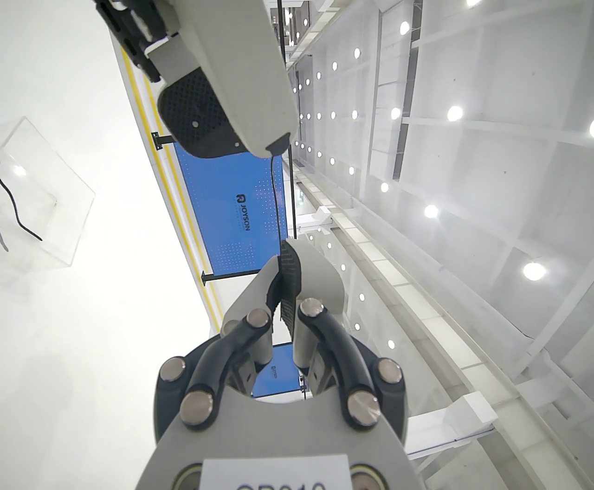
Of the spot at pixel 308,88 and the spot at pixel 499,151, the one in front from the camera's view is the spot at pixel 499,151.
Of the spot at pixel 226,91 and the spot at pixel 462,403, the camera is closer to the spot at pixel 226,91.
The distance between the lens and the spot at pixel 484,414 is 10.4 feet.
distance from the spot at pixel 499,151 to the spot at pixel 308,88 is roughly 18.6 feet
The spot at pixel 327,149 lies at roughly 21.8 feet from the camera.
